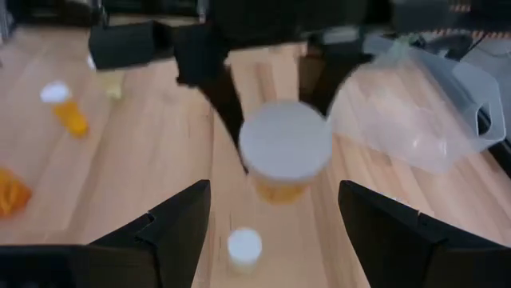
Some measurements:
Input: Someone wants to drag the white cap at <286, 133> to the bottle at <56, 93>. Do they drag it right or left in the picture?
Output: Left
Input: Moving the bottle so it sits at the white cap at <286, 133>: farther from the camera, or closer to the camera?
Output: Closer
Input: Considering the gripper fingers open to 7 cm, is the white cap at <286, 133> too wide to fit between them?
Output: No
